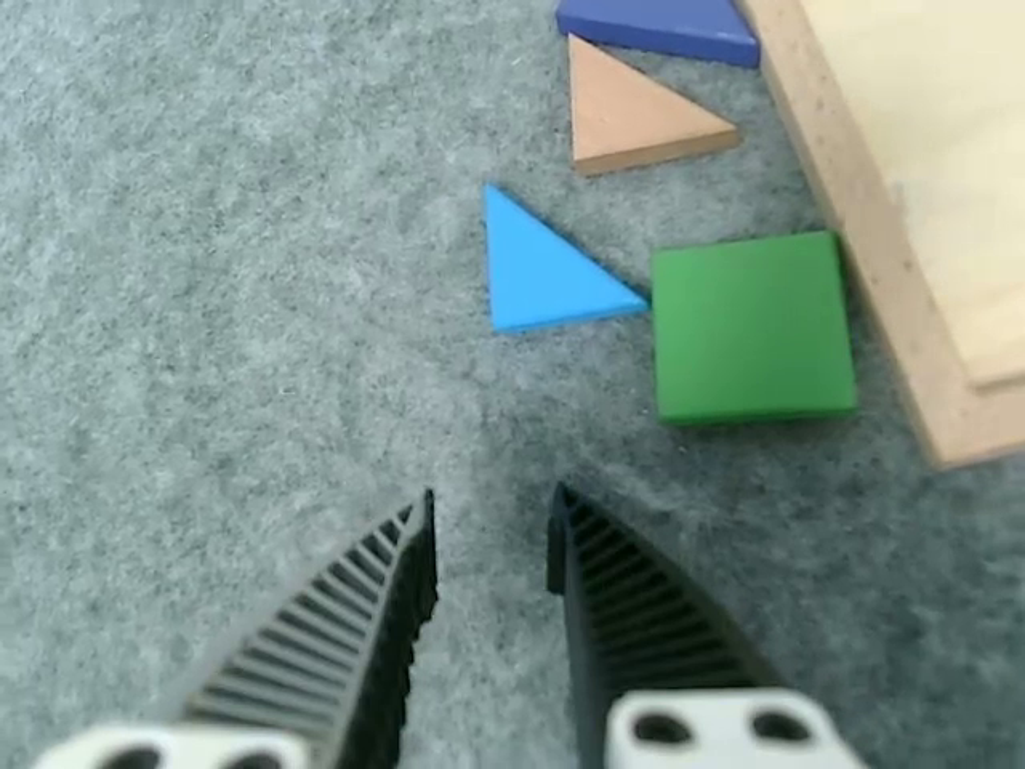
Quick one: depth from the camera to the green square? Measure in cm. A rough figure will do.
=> 13 cm
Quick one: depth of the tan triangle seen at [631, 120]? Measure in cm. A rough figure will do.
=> 15 cm
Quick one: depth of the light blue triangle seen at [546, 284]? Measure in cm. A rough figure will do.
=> 14 cm
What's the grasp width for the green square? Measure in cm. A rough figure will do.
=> 3 cm
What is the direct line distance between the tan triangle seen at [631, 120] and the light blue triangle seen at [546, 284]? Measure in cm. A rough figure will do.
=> 4 cm
